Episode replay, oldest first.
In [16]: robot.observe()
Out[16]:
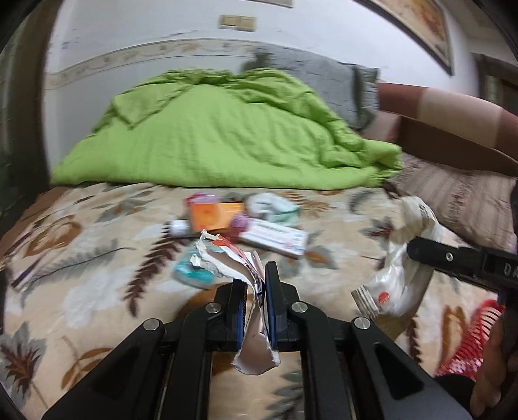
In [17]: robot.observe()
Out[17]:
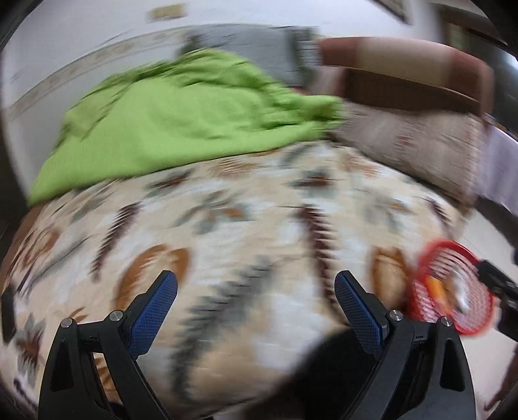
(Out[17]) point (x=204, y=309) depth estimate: 21.7cm
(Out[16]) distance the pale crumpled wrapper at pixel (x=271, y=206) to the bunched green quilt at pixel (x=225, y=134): 34.6cm
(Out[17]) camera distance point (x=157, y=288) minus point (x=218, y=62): -57.4cm
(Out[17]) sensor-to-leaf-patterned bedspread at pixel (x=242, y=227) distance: 34.5cm
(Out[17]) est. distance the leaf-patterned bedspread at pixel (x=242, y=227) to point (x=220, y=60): 74.0cm
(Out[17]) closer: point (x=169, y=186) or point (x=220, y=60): Point (x=169, y=186)
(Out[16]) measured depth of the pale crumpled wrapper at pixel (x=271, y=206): 36.9cm
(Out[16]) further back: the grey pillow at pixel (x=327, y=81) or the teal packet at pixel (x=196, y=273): The grey pillow
